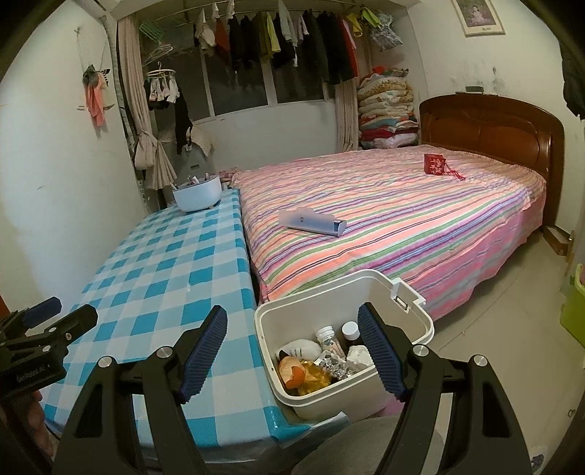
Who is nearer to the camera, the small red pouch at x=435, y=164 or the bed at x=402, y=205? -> I'd say the bed.
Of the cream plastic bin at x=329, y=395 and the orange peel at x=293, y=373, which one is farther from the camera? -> I think the orange peel.
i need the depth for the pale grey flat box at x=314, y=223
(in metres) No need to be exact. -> Looks like 0.51 metres.
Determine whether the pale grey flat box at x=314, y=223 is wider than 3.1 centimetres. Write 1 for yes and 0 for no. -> 1
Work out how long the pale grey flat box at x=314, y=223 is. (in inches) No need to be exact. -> Maybe 7 inches.
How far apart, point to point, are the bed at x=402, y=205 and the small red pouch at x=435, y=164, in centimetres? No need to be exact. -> Looks like 54 centimetres.
